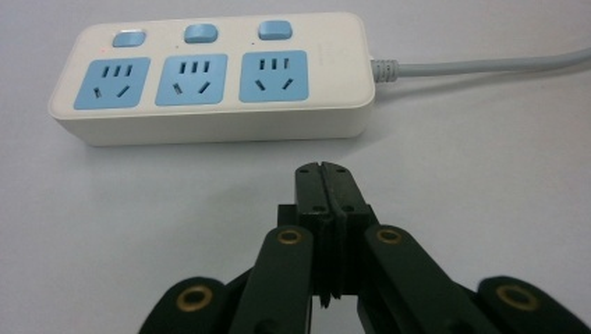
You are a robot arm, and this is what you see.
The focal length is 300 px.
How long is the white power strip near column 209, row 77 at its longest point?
Around 0.164 meters long.

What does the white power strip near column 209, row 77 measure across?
Around 0.070 meters, I'd say.

